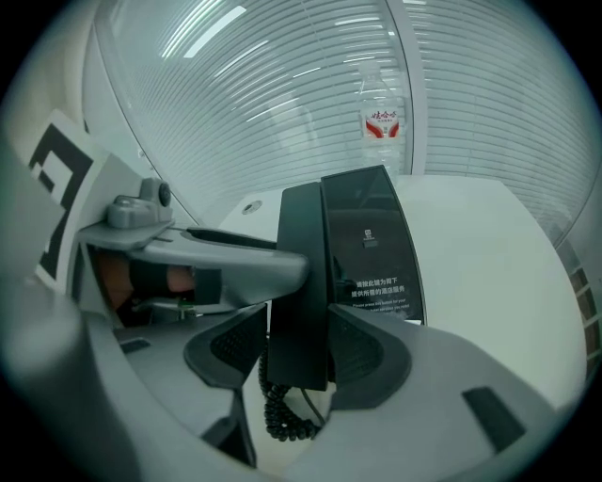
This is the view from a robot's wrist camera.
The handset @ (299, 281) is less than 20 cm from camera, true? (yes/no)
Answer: Yes.
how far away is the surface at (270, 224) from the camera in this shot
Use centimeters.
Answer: 31.3 cm.
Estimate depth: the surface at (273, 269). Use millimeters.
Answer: 82 mm.
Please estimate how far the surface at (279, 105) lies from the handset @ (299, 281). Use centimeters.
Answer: 40.9 cm.
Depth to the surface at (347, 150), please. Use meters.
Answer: 0.325 m.
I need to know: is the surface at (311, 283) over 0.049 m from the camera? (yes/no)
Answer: Yes.
